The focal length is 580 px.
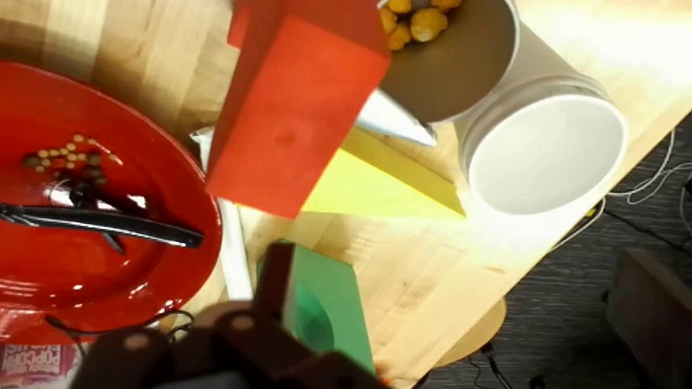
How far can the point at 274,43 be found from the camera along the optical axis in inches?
6.57

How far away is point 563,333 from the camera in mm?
2614

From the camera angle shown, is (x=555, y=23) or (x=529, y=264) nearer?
(x=555, y=23)

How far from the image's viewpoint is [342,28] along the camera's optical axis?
174 mm

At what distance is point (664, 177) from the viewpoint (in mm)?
2006

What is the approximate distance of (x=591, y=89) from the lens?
10.52 inches

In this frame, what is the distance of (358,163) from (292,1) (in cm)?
19.2

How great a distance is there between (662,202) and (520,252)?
1871 mm

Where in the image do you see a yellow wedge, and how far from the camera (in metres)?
[384,181], 0.370 metres

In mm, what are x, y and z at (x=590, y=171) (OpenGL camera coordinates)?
(127, 12, -298)

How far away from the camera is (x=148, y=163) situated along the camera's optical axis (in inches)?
14.36

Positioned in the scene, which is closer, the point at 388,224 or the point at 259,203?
the point at 259,203

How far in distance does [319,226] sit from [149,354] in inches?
13.40

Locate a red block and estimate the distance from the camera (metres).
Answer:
[296,118], 0.185 metres

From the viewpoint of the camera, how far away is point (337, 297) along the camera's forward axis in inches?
17.31

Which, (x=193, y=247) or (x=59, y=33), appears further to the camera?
(x=193, y=247)

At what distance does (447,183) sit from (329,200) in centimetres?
10.0

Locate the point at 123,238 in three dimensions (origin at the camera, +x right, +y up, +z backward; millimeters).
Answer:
(-162, -32, -421)

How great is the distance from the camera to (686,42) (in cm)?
37.4
